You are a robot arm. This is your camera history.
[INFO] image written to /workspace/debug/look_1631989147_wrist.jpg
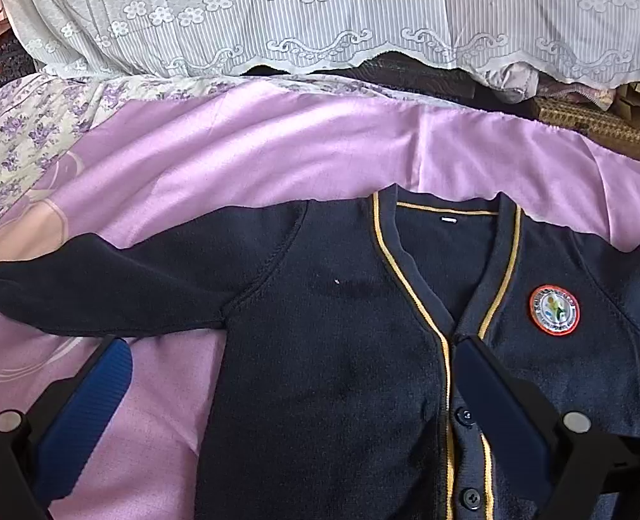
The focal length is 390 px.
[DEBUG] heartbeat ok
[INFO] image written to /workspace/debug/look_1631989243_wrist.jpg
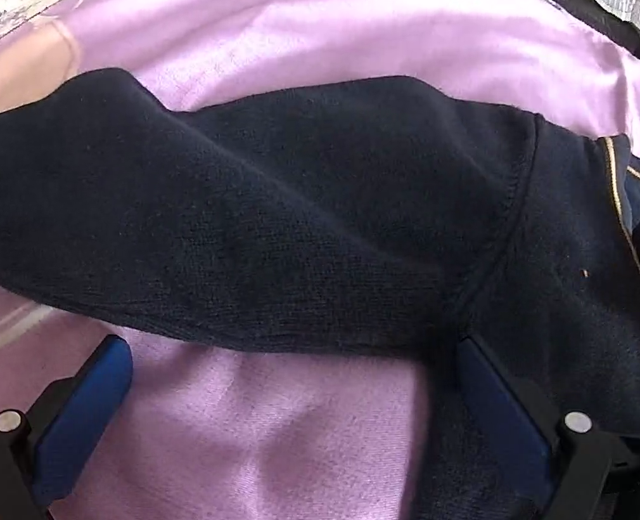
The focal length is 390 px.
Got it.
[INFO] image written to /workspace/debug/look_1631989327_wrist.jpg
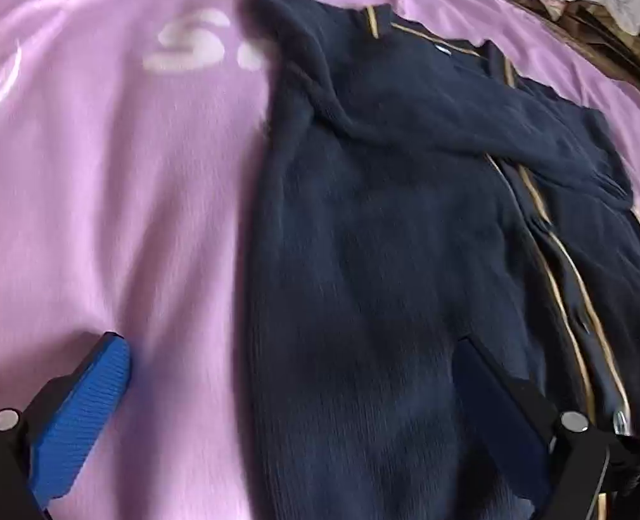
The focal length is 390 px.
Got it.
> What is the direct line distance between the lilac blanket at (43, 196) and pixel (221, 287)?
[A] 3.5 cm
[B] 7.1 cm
B
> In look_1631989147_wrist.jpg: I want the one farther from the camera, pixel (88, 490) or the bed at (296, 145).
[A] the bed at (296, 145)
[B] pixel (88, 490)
A
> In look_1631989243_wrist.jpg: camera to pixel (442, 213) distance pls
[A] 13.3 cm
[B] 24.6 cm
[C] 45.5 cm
A
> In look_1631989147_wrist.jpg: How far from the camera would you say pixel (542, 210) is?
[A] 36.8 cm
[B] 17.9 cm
A
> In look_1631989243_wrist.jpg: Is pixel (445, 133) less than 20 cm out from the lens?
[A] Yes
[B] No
A
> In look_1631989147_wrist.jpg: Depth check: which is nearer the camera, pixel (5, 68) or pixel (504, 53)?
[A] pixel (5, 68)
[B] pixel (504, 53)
B
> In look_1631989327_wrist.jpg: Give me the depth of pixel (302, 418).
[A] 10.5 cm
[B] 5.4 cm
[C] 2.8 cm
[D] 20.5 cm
A
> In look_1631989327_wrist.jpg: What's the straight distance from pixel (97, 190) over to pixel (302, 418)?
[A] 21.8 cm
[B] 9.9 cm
B
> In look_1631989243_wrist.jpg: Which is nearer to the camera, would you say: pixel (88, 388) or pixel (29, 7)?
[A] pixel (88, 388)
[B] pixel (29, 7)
A
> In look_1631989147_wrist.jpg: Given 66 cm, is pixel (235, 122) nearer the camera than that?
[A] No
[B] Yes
B
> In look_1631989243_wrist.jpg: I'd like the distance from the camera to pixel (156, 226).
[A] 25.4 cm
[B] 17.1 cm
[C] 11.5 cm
C
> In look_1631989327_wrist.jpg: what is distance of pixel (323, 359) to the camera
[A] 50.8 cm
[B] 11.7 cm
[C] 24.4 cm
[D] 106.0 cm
B
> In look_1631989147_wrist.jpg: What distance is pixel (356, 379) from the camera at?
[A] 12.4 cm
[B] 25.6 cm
B
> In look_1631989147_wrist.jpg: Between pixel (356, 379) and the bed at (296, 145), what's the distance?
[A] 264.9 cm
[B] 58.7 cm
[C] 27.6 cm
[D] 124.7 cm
C
